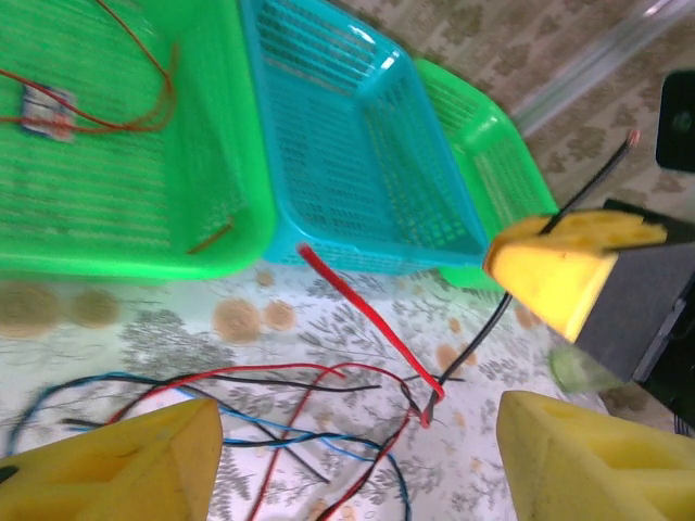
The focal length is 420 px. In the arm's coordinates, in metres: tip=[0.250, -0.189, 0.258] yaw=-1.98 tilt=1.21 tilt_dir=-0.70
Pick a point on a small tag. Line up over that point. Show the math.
Small tag: pixel (39, 105)
Spot straight below the gripper: below the image
Offset right in the image ≈ -0.146 m
Offset up in the image ≈ 0.274 m
Image right, in the arm's axes = (cos(yaw), sin(yaw)) = (cos(-1.98), sin(-1.98)) = (-0.398, -0.917)
Image up, in the arm's axes = (-sin(yaw), cos(yaw)) = (0.917, -0.398)
Move = offset right · image right + offset up · image up = -0.146 · (-0.398, -0.917) + 0.274 · (0.917, -0.398) = (0.309, 0.025) m
Target = tip + move = (0.250, -0.189) + (0.309, 0.025) = (0.559, -0.164) m
Distance to move = √(0.309² + 0.025²) = 0.310 m
Lined up before moving (within 0.02 m)? 0.310 ≥ 0.02, so no
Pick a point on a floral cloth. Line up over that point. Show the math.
Floral cloth: pixel (268, 314)
Spot straight below the gripper: below the image
Offset right in the image ≈ 0.077 m
Offset up in the image ≈ 0.164 m
Image right, in the arm's axes = (cos(yaw), sin(yaw)) = (cos(-1.98), sin(-1.98)) = (-0.398, -0.917)
Image up, in the arm's axes = (-sin(yaw), cos(yaw)) = (0.917, -0.398)
Move = offset right · image right + offset up · image up = 0.077 · (-0.398, -0.917) + 0.164 · (0.917, -0.398) = (0.120, -0.136) m
Target = tip + move = (0.250, -0.189) + (0.120, -0.136) = (0.370, -0.325) m
Distance to move = √(0.120² + (-0.136)²) = 0.181 m
Lined up before moving (within 0.02 m)? 0.181 ≥ 0.02, so no
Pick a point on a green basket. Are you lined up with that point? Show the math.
Green basket: pixel (114, 205)
Spot straight below the gripper: below the image
Offset right in the image ≈ -0.069 m
Offset up in the image ≈ 0.211 m
Image right, in the arm's axes = (cos(yaw), sin(yaw)) = (cos(-1.98), sin(-1.98)) = (-0.398, -0.917)
Image up, in the arm's axes = (-sin(yaw), cos(yaw)) = (0.917, -0.398)
Move = offset right · image right + offset up · image up = -0.069 · (-0.398, -0.917) + 0.211 · (0.917, -0.398) = (0.221, -0.021) m
Target = tip + move = (0.250, -0.189) + (0.221, -0.021) = (0.471, -0.210) m
Distance to move = √(0.221² + (-0.021)²) = 0.222 m
Lined up (within 0.02 m)? 0.222 ≥ 0.02, so no
